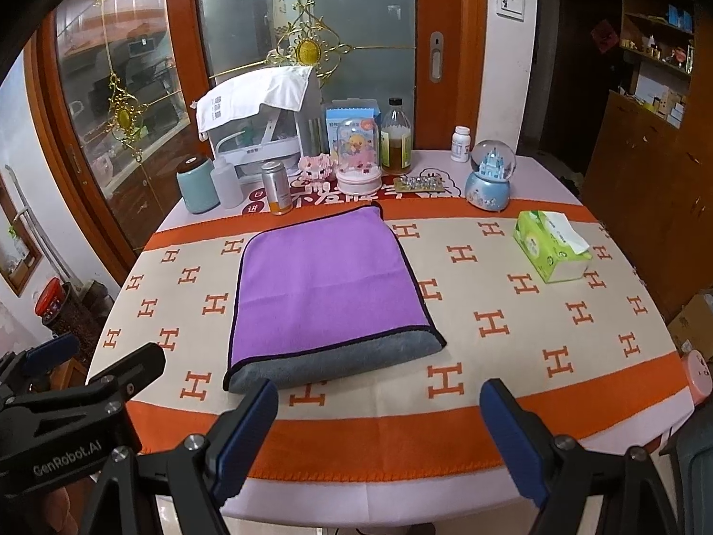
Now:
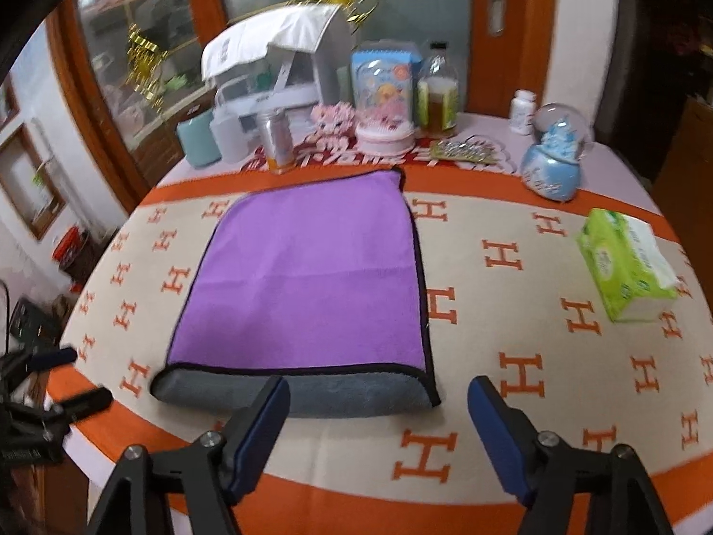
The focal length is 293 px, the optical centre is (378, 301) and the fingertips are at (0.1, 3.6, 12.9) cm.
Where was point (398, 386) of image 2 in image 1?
[418, 338]
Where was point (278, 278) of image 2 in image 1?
[311, 289]
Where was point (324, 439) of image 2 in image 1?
[377, 384]
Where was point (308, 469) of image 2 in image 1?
[372, 407]
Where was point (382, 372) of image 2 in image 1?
[406, 331]
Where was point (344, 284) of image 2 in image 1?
[360, 287]
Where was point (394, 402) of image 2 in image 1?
[417, 349]
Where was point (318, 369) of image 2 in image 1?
[363, 338]
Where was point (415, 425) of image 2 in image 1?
[433, 362]
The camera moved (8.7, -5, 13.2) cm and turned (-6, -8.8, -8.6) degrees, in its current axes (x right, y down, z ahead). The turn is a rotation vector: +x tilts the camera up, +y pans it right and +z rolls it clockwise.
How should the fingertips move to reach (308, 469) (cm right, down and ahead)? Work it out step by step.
In image 1: (372, 407)
Lens distortion: too large to triangulate
Depth by eye ~ 21.4 cm
Right of the camera ~ -6.0 cm
Down from the camera ~ 14.3 cm
From the fingertips = (right, down, depth) - fingertips = (-6.0, 14.3, 21.4) - (0.1, 3.6, 12.9) = (-6.1, 10.7, 8.5) cm
Would the fingertips close on that exact spot? no
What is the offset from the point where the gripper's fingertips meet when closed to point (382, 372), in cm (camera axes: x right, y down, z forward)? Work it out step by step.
In image 1: (406, 331)
Lens distortion: small
Corrected for the turn = (406, 331) rotated by (6, 8.8, 8.6) degrees = (449, 308)
Shift in x = 449 - 382 = 67 px
Pixels from centre = 449 - 378 = 71 px
Depth = (focal length * move right - pixels from centre * move ahead) / shift = (293 * 8.7 - 71 * 13.2) / 67 = (2549.1 - 937.2) / 67 = 1611.9 / 67 = 24.1 cm
Right of the camera = (x - centre x) * depth / focal length = (382 - 378) * 24.1 / 293 = 0.3 cm
Down from the camera = (y - centre y) * depth / focal length = (372 - 301) * 24.1 / 293 = 5.8 cm
From the fingertips = (right, down, depth) - fingertips = (0.3, 5.8, 24.1) - (0.1, 3.6, 12.9) = (0.2, 2.2, 11.2) cm
Would the fingertips close on that exact spot? no
